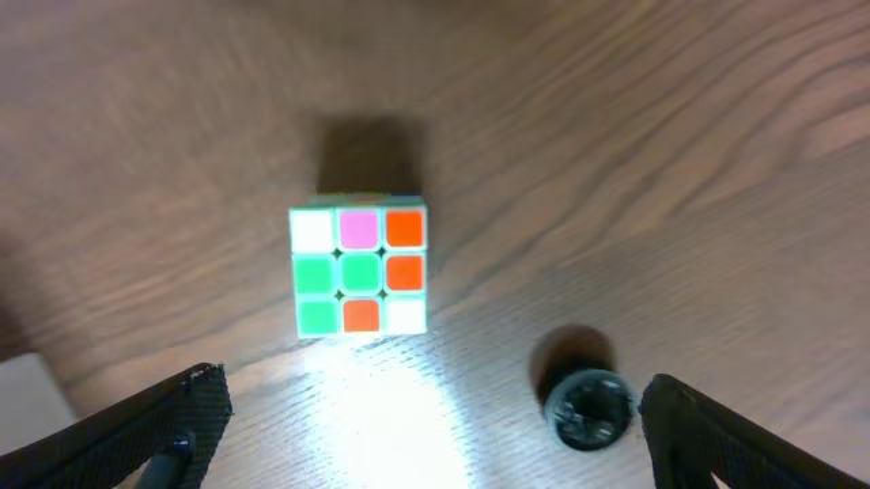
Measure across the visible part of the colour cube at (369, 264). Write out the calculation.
Actual size ≈ 5.4 cm
Opposite edges: (292, 267), (424, 263)
Size in the image = √((424 - 292)² + (267 - 263)²) = 132 px
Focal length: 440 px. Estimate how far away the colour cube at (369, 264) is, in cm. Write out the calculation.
Distance = focal length × actual size / size in the image = 440 × 5.4 / 132 = 18.0 cm
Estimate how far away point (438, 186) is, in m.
0.234
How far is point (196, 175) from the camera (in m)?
0.227
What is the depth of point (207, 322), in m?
0.243
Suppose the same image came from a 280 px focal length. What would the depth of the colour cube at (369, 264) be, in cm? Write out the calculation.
Distance = focal length × actual size / size in the image = 280 × 5.4 / 132 = 11.5 cm
